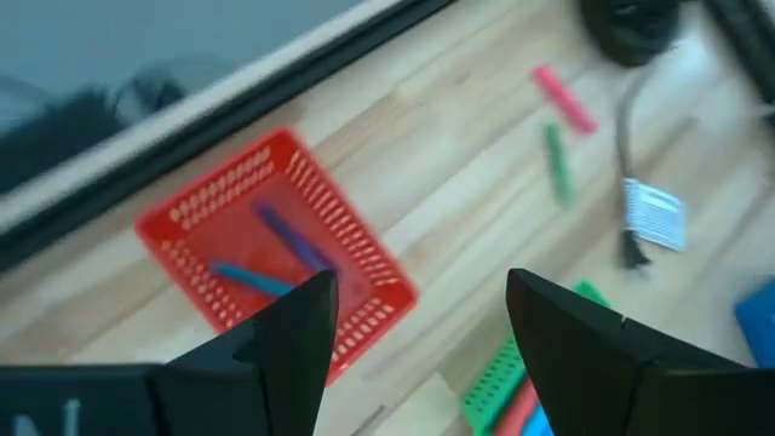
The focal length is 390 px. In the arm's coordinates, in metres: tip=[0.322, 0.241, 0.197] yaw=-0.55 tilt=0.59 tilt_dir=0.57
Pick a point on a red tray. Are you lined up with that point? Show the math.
Red tray: at (200, 229)
Spot straight below the gripper: (330, 292)
Gap right in the picture ~ -0.097 m
Gap up in the picture ~ 0.045 m
Picture right, in the arm's axes = (cos(yaw), sin(yaw)) = (cos(-0.55), sin(-0.55)) = (0.853, -0.523)
Picture up, in the arm's axes = (-sin(yaw), cos(yaw)) = (0.523, 0.853)
Move = gap right * picture right + gap up * picture up = -0.097 * (0.853, -0.523) + 0.045 * (0.523, 0.853) = (-0.059, 0.089) m
Target = tip + move = (0.322, 0.241) + (-0.059, 0.089) = (0.263, 0.330) m
Distance to move = sqrt((-0.059)**2 + 0.089**2) = 0.107 m
Lined up (within 0.02 m)? 0.107 >= 0.02, so no
